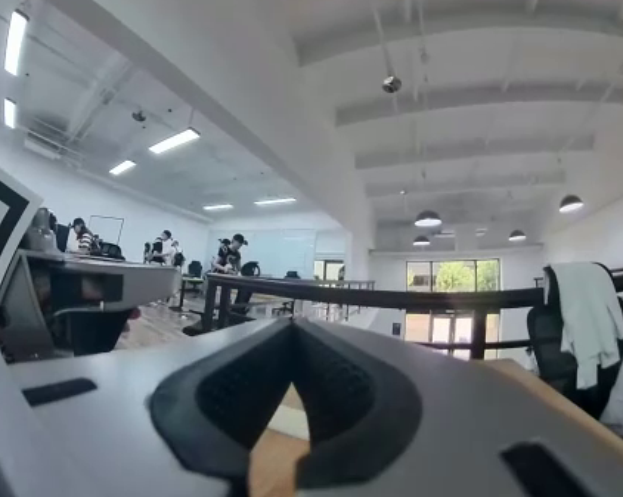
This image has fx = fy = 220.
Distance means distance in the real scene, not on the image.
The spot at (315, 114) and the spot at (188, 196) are 4.54 meters apart.
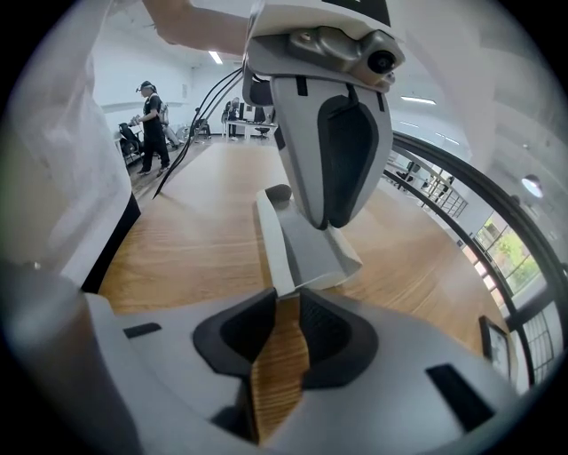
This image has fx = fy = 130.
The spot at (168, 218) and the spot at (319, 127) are 0.22 meters apart.
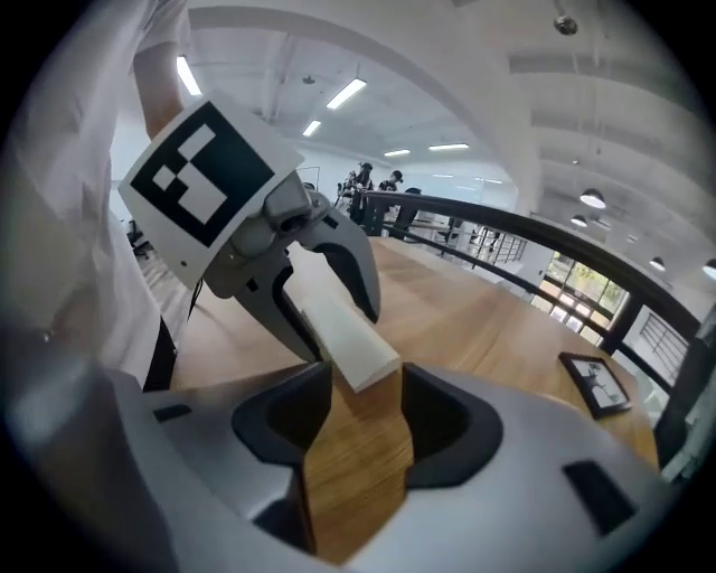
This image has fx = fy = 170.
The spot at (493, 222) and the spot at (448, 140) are 5.12 meters apart.
